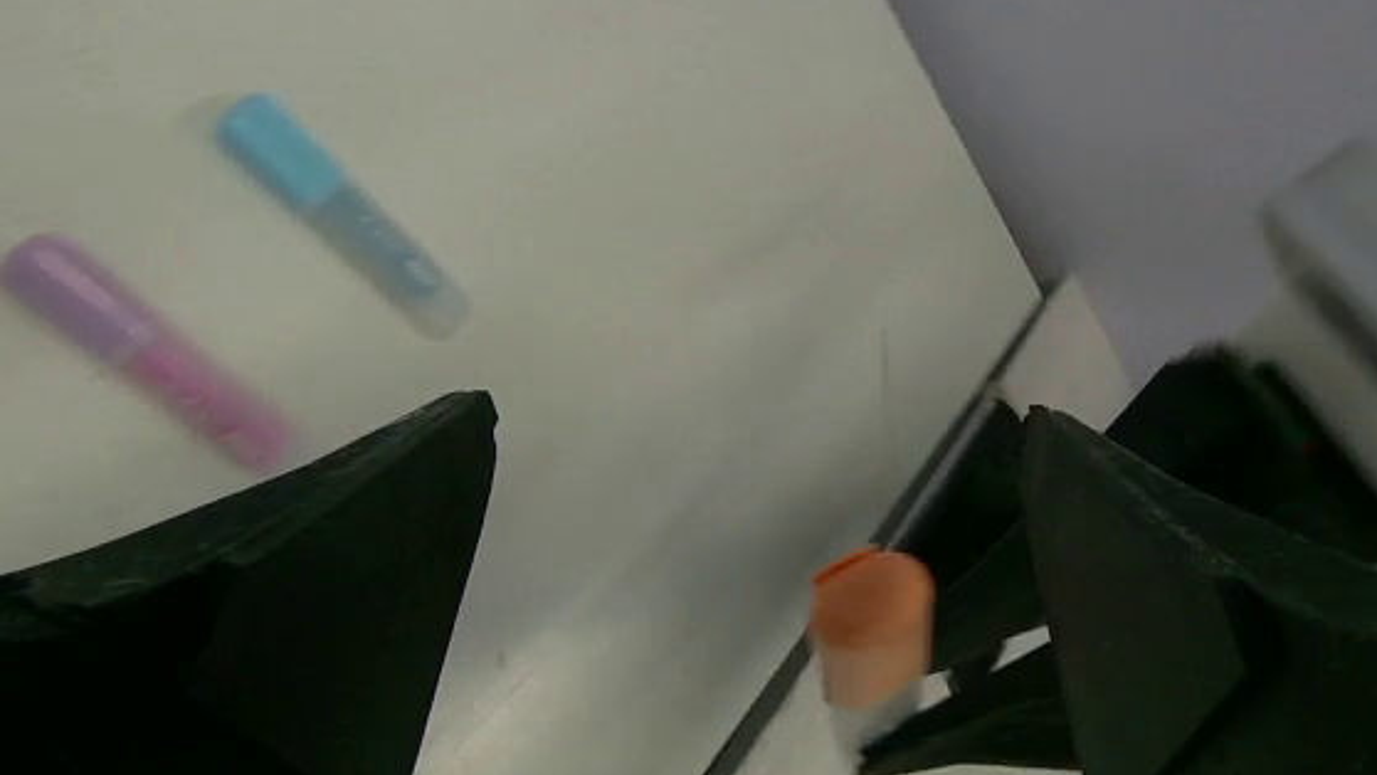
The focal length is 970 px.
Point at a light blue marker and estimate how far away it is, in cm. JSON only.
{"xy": [334, 208], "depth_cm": 37.6}
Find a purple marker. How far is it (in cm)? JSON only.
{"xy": [136, 351], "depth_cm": 31.3}
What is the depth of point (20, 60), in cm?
32.5
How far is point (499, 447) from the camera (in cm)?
41.4
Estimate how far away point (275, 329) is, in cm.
36.1
